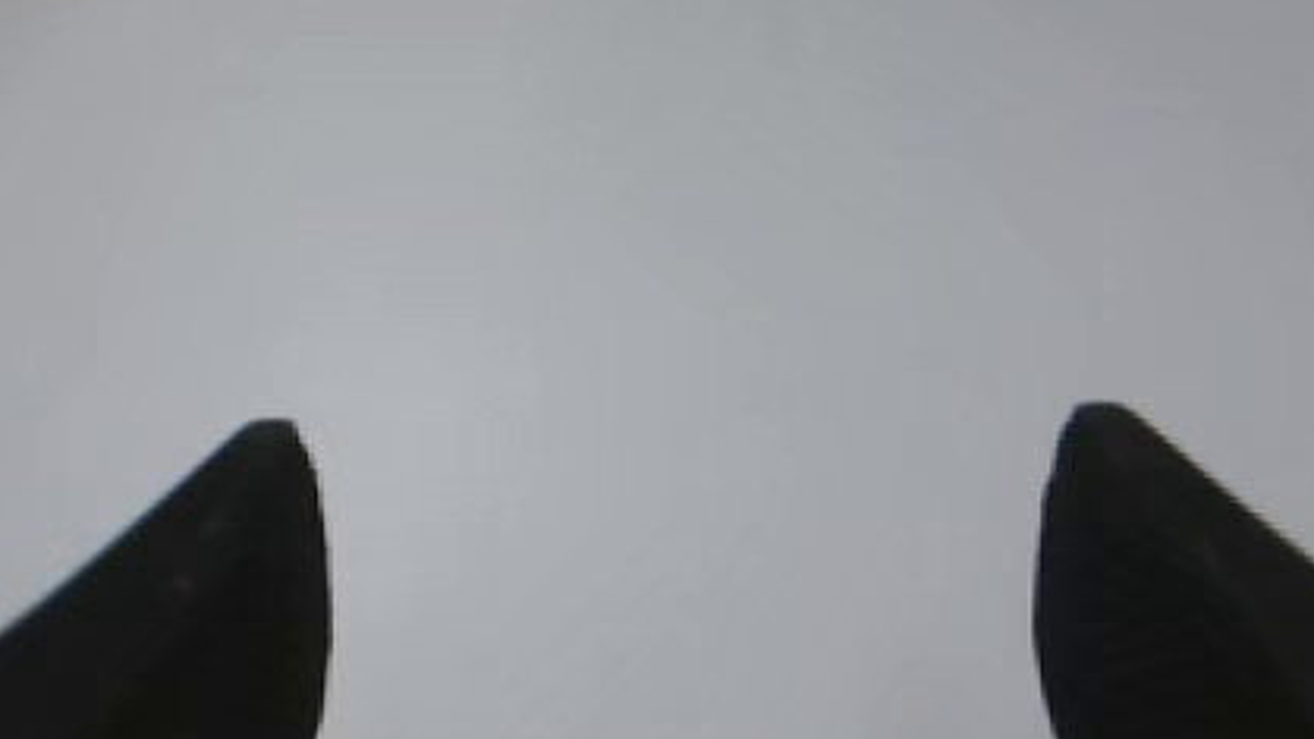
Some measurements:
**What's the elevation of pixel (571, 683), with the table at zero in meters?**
0.000

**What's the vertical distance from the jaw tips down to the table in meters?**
0.222

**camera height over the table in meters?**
0.339

